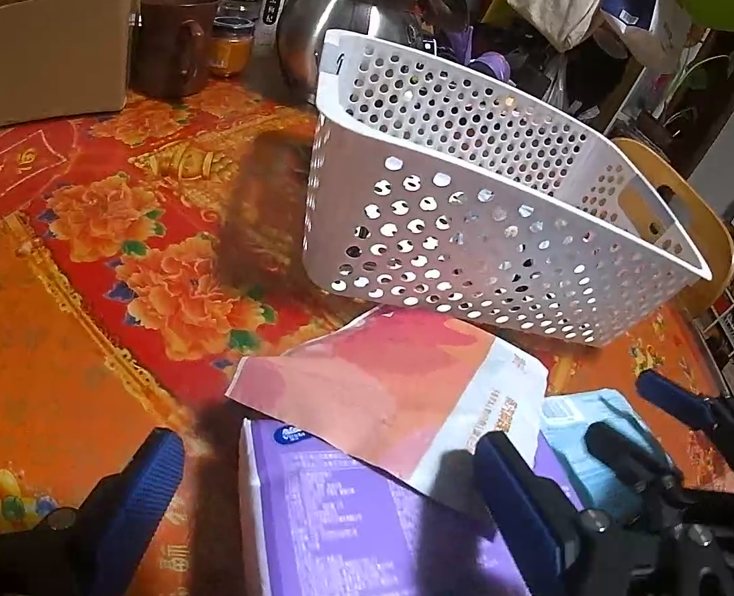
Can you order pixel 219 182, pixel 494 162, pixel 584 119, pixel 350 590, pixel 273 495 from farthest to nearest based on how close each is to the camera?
pixel 584 119 → pixel 494 162 → pixel 219 182 → pixel 273 495 → pixel 350 590

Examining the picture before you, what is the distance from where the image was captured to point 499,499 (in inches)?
3.79

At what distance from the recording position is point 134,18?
0.293 metres

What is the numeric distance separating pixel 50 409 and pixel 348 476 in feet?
0.524

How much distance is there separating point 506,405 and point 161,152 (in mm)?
328

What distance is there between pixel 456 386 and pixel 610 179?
32.6cm

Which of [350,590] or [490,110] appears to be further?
[490,110]

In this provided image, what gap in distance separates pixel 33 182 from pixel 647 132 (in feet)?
8.049

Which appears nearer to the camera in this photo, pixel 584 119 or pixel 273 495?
pixel 273 495

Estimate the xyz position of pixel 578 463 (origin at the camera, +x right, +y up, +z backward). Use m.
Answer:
(0.113, -0.084, -0.183)

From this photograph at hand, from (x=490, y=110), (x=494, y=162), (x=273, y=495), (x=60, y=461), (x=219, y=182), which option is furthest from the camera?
(x=494, y=162)

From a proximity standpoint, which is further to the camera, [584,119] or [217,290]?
[584,119]

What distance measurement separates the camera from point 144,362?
0.641ft

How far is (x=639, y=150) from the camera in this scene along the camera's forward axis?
27.47 inches

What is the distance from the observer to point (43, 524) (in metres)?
0.059

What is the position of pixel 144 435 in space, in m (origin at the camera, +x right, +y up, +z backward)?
(-0.107, -0.066, -0.172)

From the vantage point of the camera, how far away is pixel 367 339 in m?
0.199

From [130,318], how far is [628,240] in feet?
0.947

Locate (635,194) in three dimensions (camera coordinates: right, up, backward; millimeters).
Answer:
(255, 99, -322)

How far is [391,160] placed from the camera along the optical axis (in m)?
0.173

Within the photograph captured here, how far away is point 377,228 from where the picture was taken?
20.5cm

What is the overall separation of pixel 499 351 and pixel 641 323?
0.983 feet

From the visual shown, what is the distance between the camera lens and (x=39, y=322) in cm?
18.3
